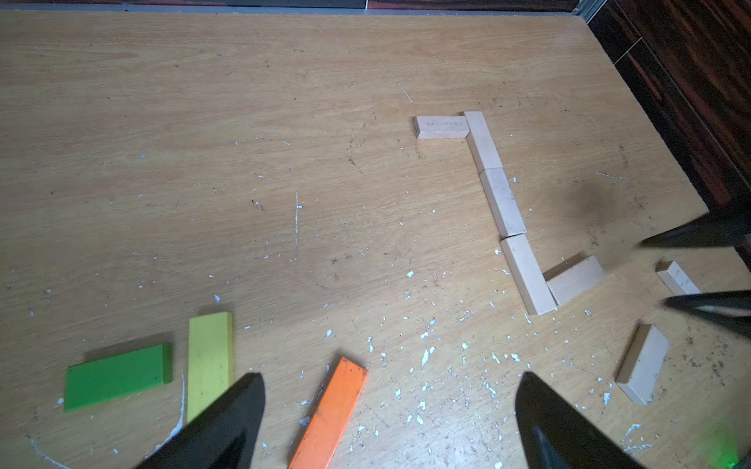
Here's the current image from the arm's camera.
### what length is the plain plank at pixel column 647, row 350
9.3 cm

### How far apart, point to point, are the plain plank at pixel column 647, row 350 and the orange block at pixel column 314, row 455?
39.0 cm

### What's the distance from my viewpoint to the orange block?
21.3 cm

